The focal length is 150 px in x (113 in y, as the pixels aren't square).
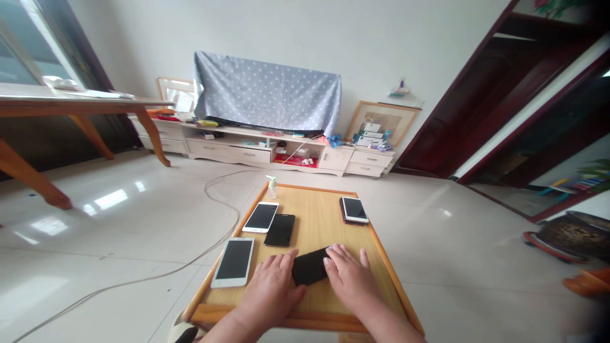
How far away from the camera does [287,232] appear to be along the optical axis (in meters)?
0.449

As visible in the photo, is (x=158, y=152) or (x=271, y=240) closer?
(x=271, y=240)

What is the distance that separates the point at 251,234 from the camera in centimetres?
43.7

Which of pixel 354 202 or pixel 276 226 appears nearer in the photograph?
pixel 276 226

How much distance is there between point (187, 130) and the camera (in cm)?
170.9

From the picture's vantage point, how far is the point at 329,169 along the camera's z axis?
1837 millimetres

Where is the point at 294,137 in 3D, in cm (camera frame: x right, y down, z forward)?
(-13.4, -58.1, 172.8)

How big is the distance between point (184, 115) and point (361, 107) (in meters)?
2.043

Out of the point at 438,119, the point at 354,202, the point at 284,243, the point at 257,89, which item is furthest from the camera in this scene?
the point at 438,119

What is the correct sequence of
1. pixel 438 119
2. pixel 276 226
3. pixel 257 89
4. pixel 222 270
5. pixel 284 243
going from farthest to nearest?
pixel 438 119, pixel 257 89, pixel 276 226, pixel 284 243, pixel 222 270

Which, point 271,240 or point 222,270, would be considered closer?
point 222,270

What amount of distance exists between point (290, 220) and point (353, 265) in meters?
0.234

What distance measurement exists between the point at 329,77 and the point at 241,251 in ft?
5.891

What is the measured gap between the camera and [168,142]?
182.8 cm

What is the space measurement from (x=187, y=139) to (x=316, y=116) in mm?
1523

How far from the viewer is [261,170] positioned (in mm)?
1758

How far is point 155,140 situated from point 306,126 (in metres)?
1.466

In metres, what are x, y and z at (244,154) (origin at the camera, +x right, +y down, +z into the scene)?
(-0.712, -0.329, 1.746)

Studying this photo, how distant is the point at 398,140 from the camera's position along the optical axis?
77.89 inches

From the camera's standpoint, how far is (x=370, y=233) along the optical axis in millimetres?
503

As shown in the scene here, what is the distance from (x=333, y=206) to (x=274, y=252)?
1.025 feet

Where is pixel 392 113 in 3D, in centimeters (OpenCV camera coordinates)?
(100.4, -97.1, 177.0)

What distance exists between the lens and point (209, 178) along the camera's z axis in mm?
1694
